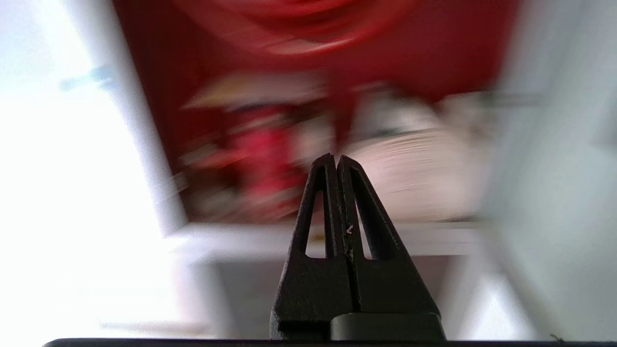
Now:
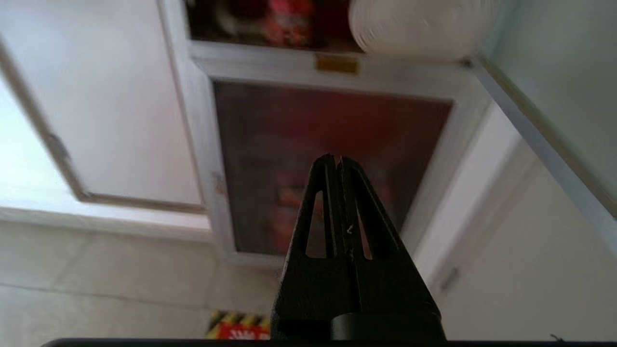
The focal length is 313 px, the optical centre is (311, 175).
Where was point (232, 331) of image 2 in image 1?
out of view
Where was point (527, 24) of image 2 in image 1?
[516, 201]
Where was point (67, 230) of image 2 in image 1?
out of view
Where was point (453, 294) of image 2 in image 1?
out of view
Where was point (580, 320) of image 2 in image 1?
out of view
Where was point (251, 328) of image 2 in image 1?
out of view
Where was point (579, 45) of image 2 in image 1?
[579, 262]
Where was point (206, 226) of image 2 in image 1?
out of view
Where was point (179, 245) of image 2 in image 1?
out of view
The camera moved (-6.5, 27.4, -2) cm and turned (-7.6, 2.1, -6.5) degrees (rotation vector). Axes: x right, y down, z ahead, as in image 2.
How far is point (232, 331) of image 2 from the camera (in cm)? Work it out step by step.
Match in image 1: out of view, so can't triangulate
Estimated depth: about 113.7 cm
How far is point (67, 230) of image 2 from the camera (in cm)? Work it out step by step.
Match in image 1: out of view, so can't triangulate
Estimated depth: about 139.6 cm
